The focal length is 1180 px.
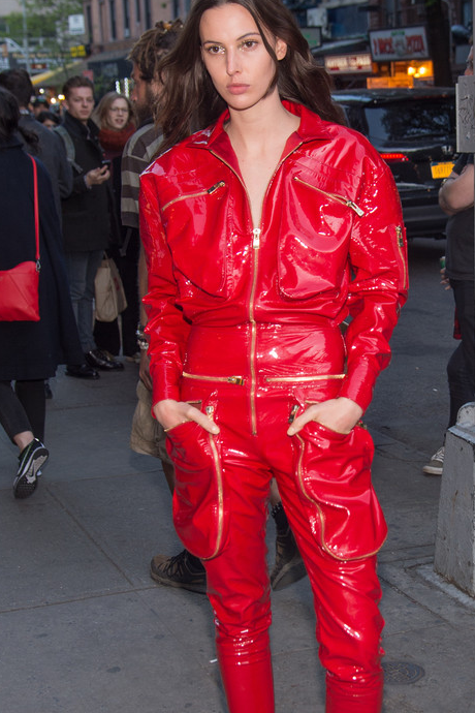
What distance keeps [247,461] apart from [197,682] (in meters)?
1.44

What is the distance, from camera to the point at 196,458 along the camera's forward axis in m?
2.50

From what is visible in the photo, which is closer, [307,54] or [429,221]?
[307,54]

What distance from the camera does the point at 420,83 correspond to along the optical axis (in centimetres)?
3152

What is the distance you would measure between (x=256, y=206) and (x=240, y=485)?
0.59 metres

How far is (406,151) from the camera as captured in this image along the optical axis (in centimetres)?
1397

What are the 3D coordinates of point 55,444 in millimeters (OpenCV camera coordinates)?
(-1035, 502, 6726)

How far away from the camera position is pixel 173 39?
16.2 feet

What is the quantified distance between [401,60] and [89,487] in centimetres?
2778

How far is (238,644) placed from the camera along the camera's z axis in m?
2.57

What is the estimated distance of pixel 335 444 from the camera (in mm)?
2430

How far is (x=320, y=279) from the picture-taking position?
2478 millimetres

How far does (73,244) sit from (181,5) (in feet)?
166

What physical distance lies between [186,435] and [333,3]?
146 feet

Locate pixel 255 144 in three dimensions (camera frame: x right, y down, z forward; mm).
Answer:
(40, -462, 2607)

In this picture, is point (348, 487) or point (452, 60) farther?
point (452, 60)

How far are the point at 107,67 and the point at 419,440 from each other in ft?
160

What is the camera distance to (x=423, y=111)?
46.6ft

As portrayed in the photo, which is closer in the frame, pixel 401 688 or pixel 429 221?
pixel 401 688

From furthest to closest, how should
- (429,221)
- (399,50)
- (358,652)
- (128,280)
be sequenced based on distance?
(399,50) → (429,221) → (128,280) → (358,652)

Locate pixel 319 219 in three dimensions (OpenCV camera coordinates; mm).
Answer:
(172, -286, 2493)

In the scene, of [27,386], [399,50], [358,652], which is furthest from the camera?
[399,50]

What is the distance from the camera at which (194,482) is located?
8.29 feet
